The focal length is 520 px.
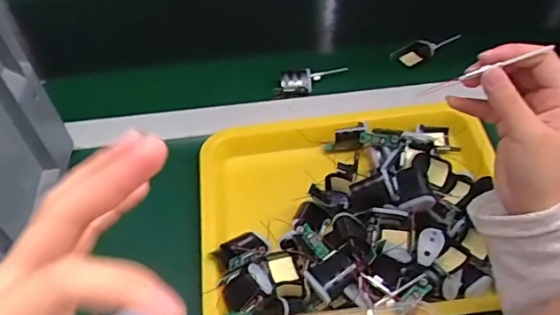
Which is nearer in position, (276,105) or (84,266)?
(84,266)

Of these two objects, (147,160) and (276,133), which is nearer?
(147,160)

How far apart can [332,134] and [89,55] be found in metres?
0.77

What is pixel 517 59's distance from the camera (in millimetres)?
344

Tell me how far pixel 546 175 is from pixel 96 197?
0.29 m

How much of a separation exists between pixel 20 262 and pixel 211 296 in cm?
32.5

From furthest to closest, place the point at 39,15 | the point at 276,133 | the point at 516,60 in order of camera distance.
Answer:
the point at 39,15 > the point at 276,133 > the point at 516,60

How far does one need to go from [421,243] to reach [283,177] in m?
0.21

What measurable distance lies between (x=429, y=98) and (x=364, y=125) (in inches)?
5.02

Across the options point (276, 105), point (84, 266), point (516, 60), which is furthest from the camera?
point (276, 105)

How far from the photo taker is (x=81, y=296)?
16.7cm

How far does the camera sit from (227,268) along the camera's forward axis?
1.677 ft

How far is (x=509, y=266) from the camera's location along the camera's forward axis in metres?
0.39

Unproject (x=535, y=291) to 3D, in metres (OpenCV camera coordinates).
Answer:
(0.186, 0.098, 0.379)

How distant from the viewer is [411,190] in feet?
1.70

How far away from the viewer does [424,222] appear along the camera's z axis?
0.55 metres

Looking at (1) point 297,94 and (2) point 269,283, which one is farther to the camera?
(1) point 297,94

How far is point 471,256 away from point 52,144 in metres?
0.47

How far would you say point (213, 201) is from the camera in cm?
63.3

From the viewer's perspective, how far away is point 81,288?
6.58 inches

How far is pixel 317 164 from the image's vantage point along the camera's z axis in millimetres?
634

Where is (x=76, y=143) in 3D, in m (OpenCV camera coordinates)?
(-0.265, -0.018, 0.679)

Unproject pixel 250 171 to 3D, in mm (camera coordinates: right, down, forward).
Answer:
(-36, 17, 633)
